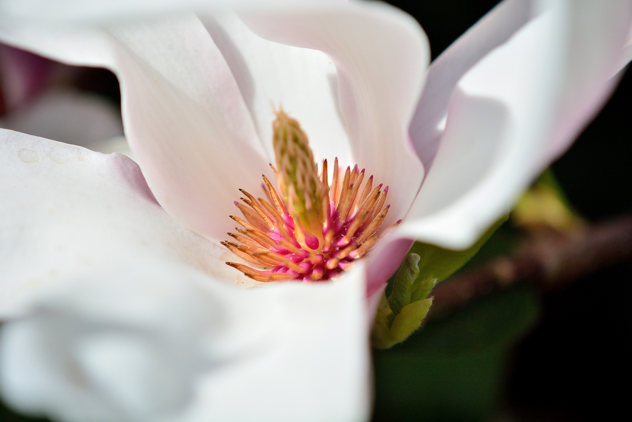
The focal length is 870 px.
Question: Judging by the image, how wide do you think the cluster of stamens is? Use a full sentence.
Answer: From the image, the width of the cluster of stamens is estimated at 2.7 centimetres.

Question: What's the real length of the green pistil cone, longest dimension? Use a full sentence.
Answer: The estimate for the length of the green pistil cone is 1.8 centimetres.

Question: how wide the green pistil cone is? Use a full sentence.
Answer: The span of the green pistil cone from edge to edge is 0.6 centimetres.

